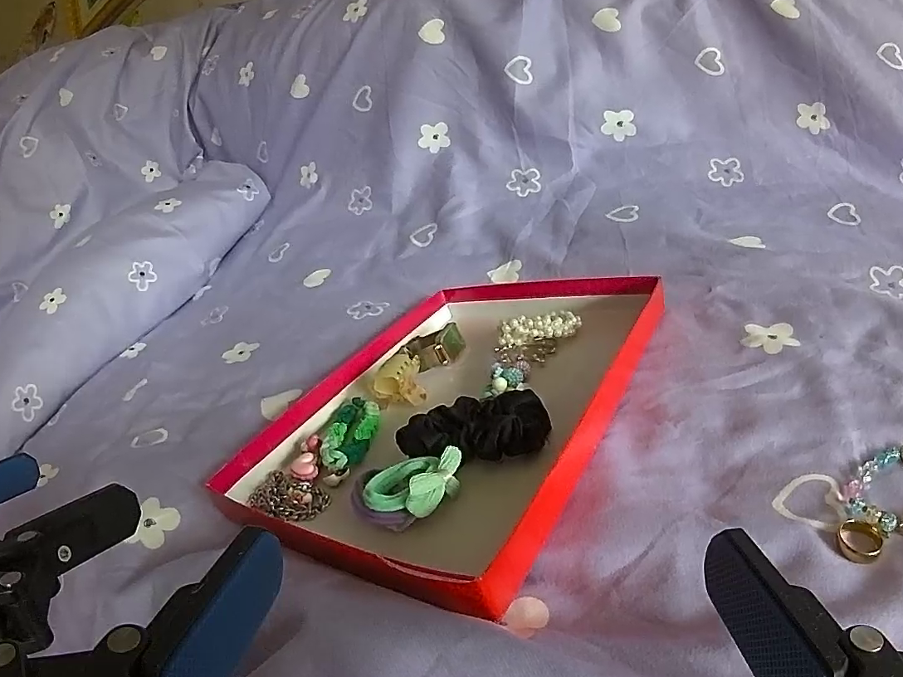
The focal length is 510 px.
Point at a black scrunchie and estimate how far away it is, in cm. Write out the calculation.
Location: (480, 428)
Opposite edges: (395, 439), (550, 420)
Apparent size = sqrt((550 - 395)^2 + (439 - 420)^2) = 156 px
Physical size ≈ 8.8 cm
Distance from the camera = focal length * physical size / apparent size = 510 * 8.8 / 156 = 28.8 cm
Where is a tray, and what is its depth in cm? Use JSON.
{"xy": [588, 445], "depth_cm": 24.6}
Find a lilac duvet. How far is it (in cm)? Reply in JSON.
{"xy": [646, 212], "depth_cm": 50.3}
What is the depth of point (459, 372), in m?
0.382
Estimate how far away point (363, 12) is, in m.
0.577
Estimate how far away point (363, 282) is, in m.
0.563
